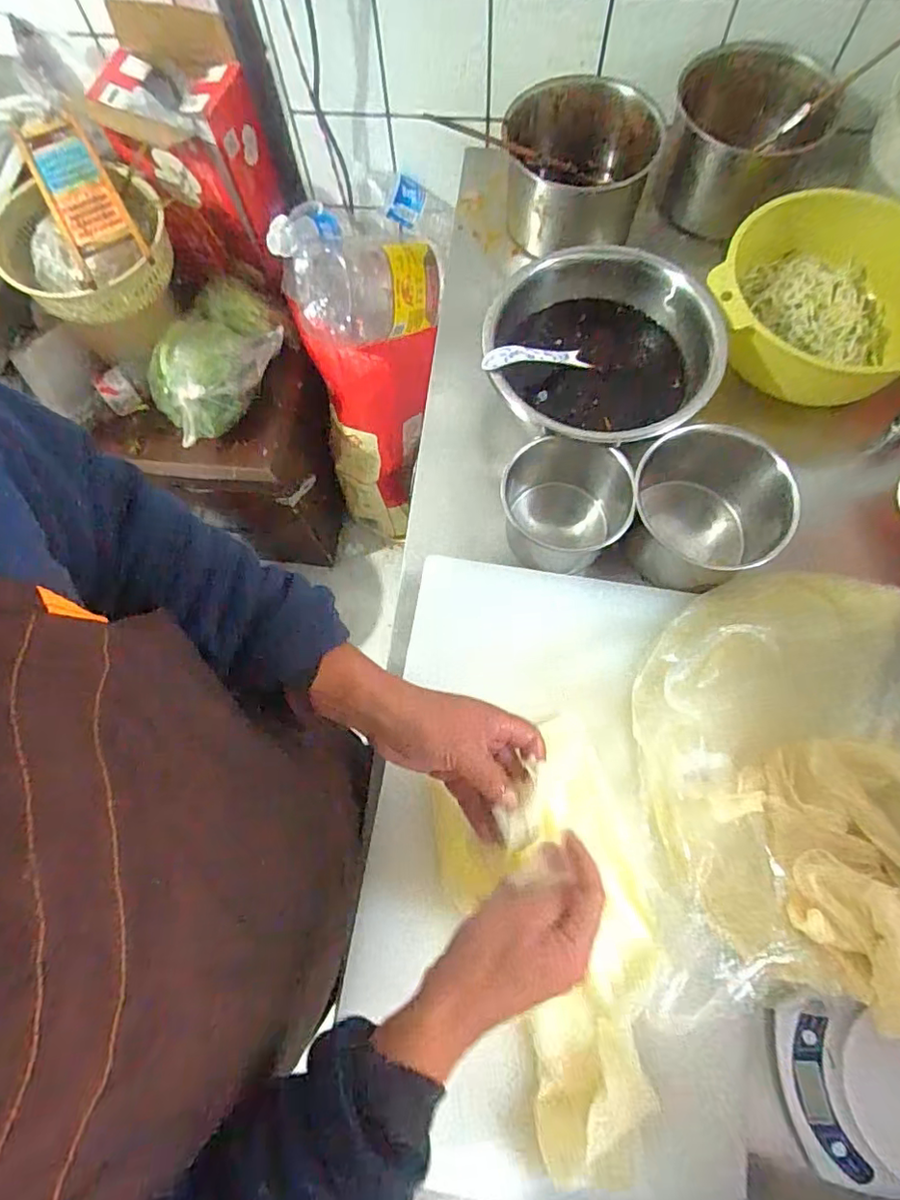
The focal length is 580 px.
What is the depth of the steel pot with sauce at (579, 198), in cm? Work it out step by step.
Endpoints: (583, 74), (583, 245)
True span ≈ 23.2 cm
Span in pixels = 245 - 74 = 171 px
Distance from the camera = focal length · true span / span in pixels = 580 · 23.2 / 171 = 78.7 cm
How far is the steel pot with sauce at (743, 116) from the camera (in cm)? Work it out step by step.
Endpoints: (797, 51), (669, 225)
True span ≈ 28.4 cm
Span in pixels = √((797 - 669)² + (225 - 51)²) = 216 px
Distance from the camera = focal length · true span / span in pixels = 580 · 28.4 / 216 = 76.3 cm
